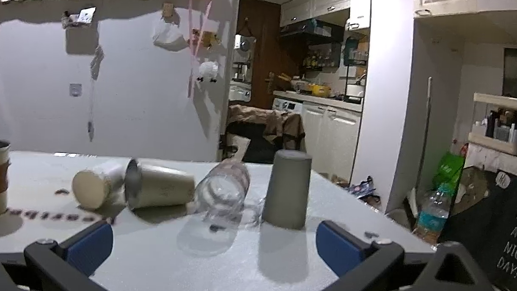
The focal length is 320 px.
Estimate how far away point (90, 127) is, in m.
1.290
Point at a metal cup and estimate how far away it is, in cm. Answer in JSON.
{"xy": [150, 184], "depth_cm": 46.0}
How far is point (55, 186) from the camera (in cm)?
52.7
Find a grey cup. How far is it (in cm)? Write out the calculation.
Location: (286, 200)
Edges: (282, 227), (294, 151)
Size in the image = √((294 − 282)² + (227 − 151)²) = 77 px
True size ≈ 12.1 cm
Depth = focal length × true size ÷ size in the image = 320 × 12.1 ÷ 77 = 50.3 cm
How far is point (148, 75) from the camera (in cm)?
129.5
